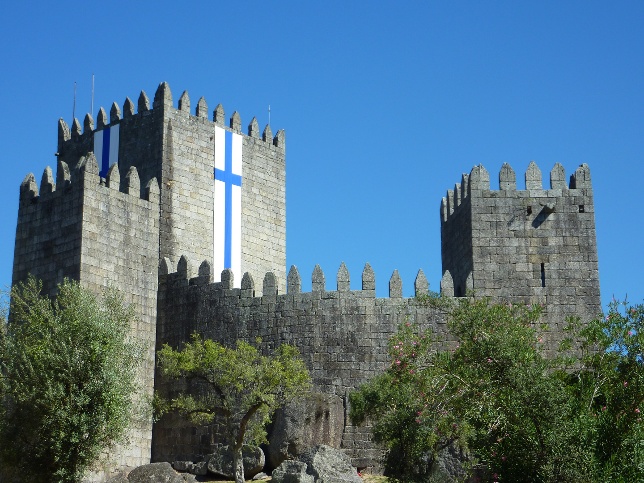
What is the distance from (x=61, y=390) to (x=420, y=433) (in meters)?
7.39

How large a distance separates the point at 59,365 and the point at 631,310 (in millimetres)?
11124

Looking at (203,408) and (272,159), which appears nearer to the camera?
(203,408)

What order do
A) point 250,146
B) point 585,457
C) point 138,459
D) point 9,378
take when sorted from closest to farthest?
1. point 585,457
2. point 9,378
3. point 138,459
4. point 250,146

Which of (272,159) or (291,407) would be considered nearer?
(291,407)

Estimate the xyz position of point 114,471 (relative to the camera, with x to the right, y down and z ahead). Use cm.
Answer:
(-502, 556, 2192)

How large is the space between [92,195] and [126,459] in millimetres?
6777

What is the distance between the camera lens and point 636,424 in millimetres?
14445

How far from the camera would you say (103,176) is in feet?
94.5

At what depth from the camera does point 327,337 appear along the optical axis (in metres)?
22.8

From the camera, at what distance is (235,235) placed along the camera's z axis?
94.4ft

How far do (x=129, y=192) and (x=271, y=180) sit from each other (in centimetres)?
684

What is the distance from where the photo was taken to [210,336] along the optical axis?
2433 centimetres

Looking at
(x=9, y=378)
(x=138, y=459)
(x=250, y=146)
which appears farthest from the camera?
(x=250, y=146)

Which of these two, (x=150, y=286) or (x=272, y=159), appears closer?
(x=150, y=286)

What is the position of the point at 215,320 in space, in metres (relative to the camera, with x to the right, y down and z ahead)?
(-2.87, 2.13, 24.39)

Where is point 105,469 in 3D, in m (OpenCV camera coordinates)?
(-4.81, 5.06, 20.09)

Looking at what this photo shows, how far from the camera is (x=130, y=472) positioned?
20.2 metres

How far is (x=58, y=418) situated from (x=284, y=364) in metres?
5.66

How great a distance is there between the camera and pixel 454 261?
24.6 meters

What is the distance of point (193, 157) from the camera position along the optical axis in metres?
28.3

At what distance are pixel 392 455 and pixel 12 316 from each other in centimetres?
970

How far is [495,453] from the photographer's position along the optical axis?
15.1 m
